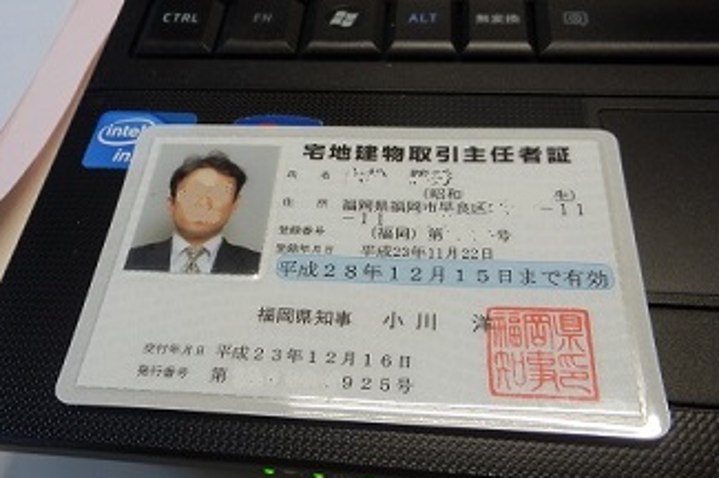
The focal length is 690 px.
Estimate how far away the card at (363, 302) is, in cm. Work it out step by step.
Edges: (61, 363), (667, 401)
Real size ≈ 10.6 cm
Size in pixels = √((667 - 61)² + (401 - 363)²) = 607 px
Distance from the camera = focal length × real size / size in pixels = 690 × 10.6 / 607 = 12.0 cm
